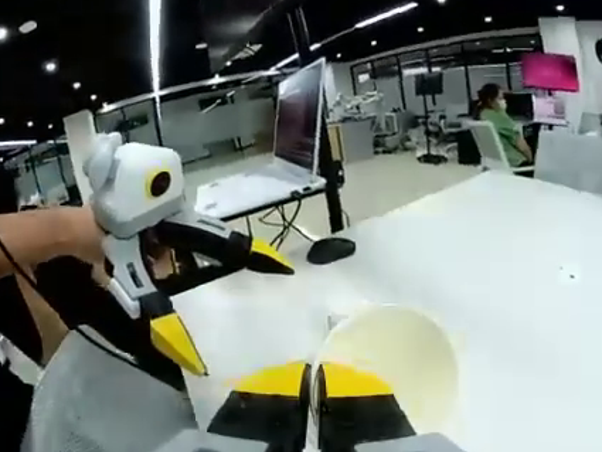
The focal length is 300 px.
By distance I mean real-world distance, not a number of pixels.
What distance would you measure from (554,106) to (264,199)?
2917 millimetres

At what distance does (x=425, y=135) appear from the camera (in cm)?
435.5

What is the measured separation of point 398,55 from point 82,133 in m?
6.138

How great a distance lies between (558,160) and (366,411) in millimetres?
1171

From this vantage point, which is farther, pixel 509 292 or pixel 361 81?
pixel 361 81

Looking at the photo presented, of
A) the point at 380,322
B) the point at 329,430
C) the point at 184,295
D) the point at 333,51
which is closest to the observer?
the point at 329,430

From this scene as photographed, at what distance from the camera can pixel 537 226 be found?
0.561m

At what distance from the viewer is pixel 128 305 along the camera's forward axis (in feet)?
0.610

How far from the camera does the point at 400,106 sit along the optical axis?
4.921m

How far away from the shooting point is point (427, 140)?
4.354 metres

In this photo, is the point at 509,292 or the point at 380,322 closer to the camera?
the point at 380,322

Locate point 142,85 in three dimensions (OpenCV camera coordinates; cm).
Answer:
(-311.6, -270.8, 479.3)

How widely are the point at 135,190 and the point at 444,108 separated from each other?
17.430ft

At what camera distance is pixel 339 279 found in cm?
53.7

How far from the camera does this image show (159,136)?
201.84 inches

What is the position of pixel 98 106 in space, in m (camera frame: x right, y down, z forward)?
(-4.202, -2.418, 4.795)

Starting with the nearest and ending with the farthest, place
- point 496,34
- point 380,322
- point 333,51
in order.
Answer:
point 380,322
point 496,34
point 333,51

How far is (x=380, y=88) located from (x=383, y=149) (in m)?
1.197

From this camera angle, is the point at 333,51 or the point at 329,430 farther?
the point at 333,51

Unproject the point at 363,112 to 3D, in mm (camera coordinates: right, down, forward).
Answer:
(1105, -2020, 5002)

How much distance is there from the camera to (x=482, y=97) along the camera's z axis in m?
1.808

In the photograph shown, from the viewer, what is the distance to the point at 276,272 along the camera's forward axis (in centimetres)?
29.0

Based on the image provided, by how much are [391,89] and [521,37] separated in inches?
105.16
